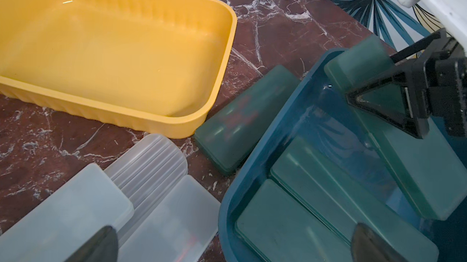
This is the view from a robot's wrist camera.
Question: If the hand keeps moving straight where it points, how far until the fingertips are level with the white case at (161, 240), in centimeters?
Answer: Around 10.2cm forward.

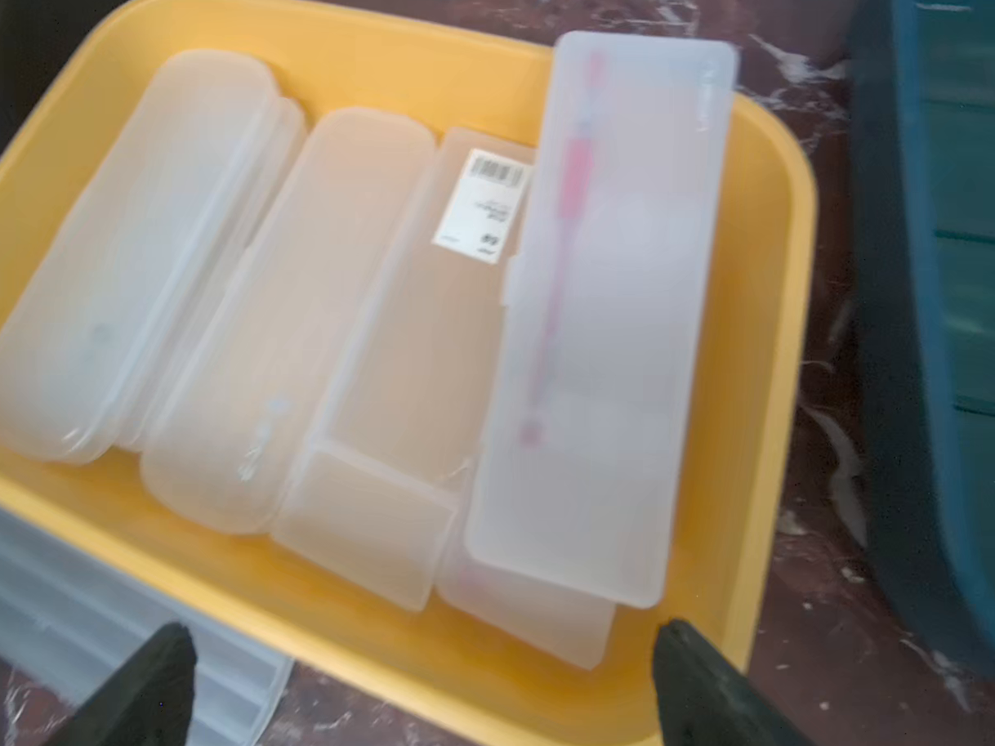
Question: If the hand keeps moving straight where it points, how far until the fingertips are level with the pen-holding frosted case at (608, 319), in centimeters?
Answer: Around 12.1cm forward.

